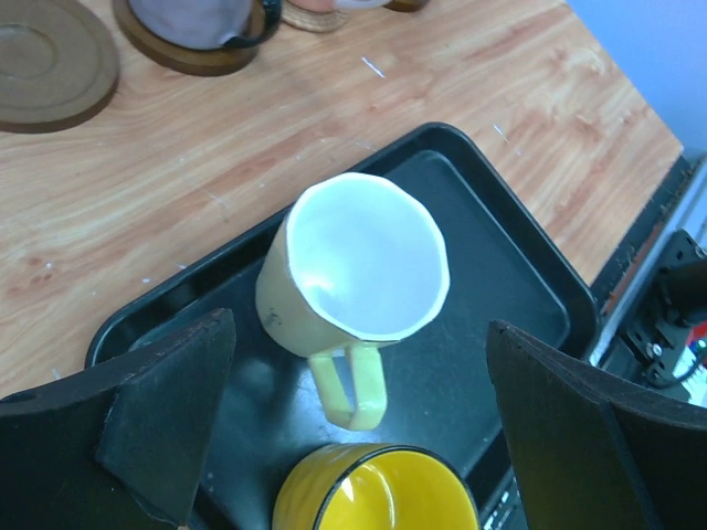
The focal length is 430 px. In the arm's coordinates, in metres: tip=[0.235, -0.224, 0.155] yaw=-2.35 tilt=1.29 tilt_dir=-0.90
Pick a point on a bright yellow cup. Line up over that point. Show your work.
Bright yellow cup: pixel (387, 494)
Going straight down, the gripper lands at: (273, 377)
Error right in the picture: about 0.078 m
Error up in the picture: about -0.068 m
Picture right, in the arm's axes = (cos(yaw), sin(yaw)) = (cos(-2.35), sin(-2.35)) = (-0.703, -0.711)
Picture up, in the arm's axes = (-sin(yaw), cos(yaw)) = (0.711, -0.703)
Move = error right * picture right + error up * picture up = 0.078 * (-0.703, -0.711) + (-0.068) * (0.711, -0.703) = (-0.103, -0.008) m
Target = tip + move = (0.235, -0.224) + (-0.103, -0.008) = (0.132, -0.232) m
Distance to move = sqrt((-0.103)^2 + (-0.008)^2) = 0.103 m
Lined up already (within 0.02 m)? 0.103 >= 0.02, so no
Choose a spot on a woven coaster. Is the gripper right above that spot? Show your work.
Woven coaster: pixel (317, 22)
Going straight down, the gripper lands at: (273, 377)
Error right in the picture: about 0.005 m
Error up in the picture: about 0.305 m
Picture right, in the arm's axes = (cos(yaw), sin(yaw)) = (cos(-2.35), sin(-2.35)) = (-0.703, -0.711)
Picture up, in the arm's axes = (-sin(yaw), cos(yaw)) = (0.711, -0.703)
Move = error right * picture right + error up * picture up = 0.005 * (-0.703, -0.711) + 0.305 * (0.711, -0.703) = (0.213, -0.218) m
Target = tip + move = (0.235, -0.224) + (0.213, -0.218) = (0.448, -0.442) m
Distance to move = sqrt(0.213^2 + (-0.218)^2) = 0.305 m
Lined up (within 0.02 m)? 0.305 >= 0.02, so no
